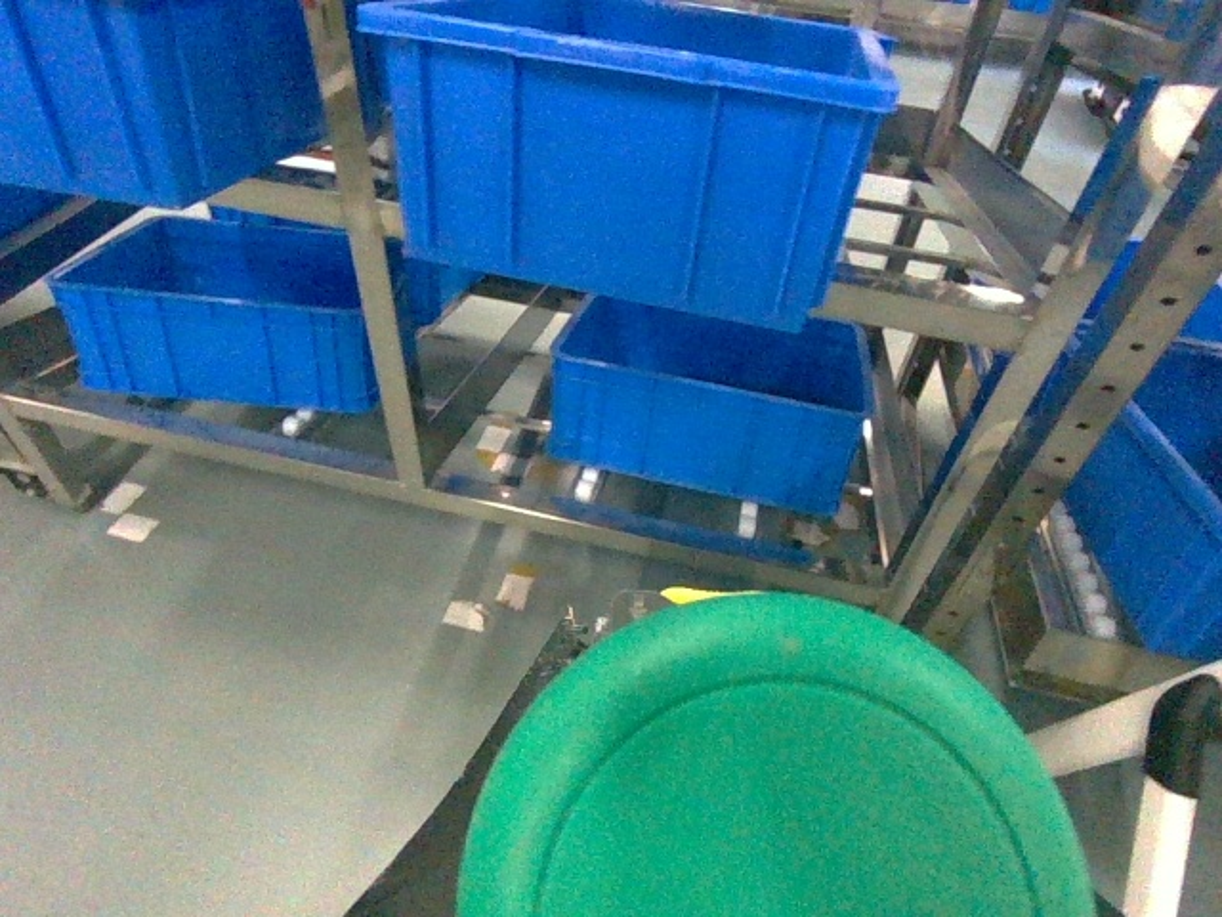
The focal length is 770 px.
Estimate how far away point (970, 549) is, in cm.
96.2
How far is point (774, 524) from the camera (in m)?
1.398
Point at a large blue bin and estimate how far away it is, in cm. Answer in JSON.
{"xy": [638, 151], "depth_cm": 51.7}
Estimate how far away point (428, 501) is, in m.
1.056
